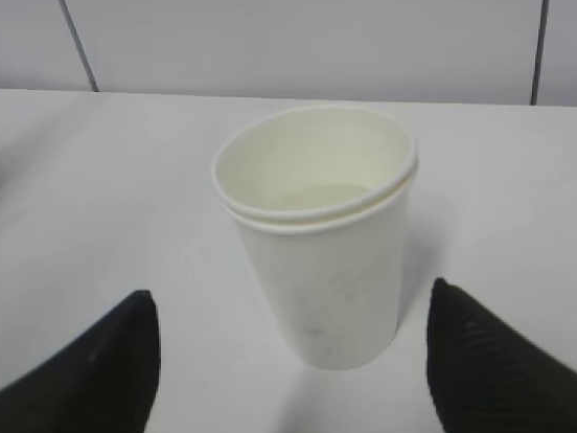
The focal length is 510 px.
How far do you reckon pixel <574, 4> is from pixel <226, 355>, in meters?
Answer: Approximately 0.311 m.
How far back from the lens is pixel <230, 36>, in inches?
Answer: Approximately 17.2 in.
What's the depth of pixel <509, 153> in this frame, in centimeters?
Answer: Approximately 32.0 cm.
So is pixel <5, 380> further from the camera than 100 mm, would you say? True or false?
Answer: True.
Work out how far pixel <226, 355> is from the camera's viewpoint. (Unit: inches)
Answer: Approximately 9.1 in.
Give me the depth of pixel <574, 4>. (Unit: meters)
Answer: Approximately 0.334 m.
